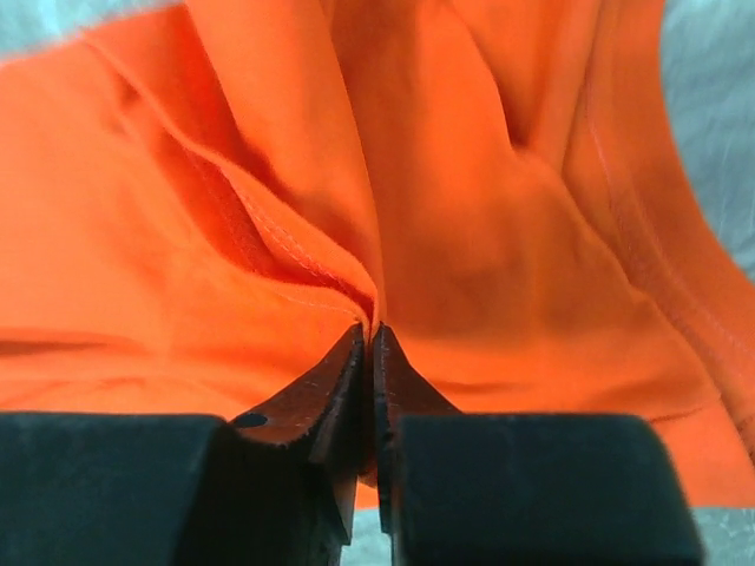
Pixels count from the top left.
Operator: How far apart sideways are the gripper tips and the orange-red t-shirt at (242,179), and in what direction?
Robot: 42 mm to the left, more or less.
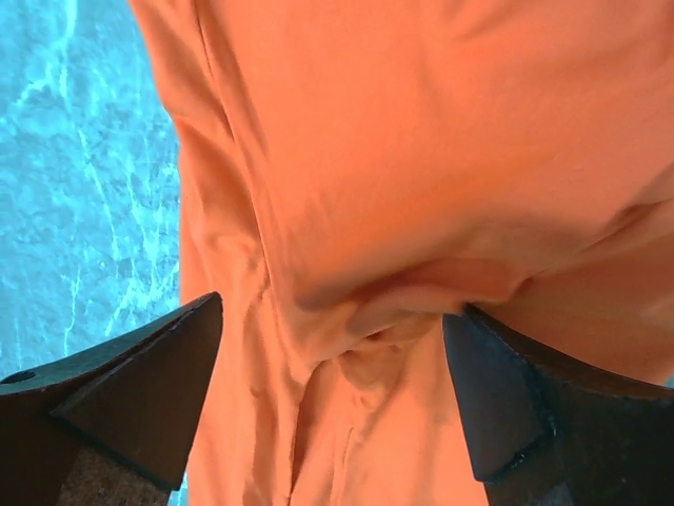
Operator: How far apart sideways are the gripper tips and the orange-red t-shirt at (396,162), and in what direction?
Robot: 22 mm to the right, more or less.
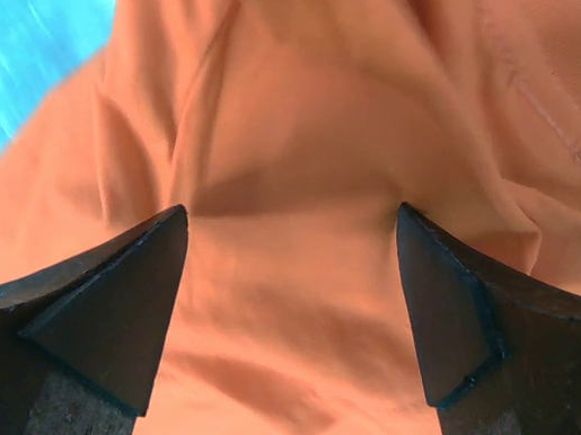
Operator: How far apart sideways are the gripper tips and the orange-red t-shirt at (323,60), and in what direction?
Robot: 10 mm to the right, more or less.
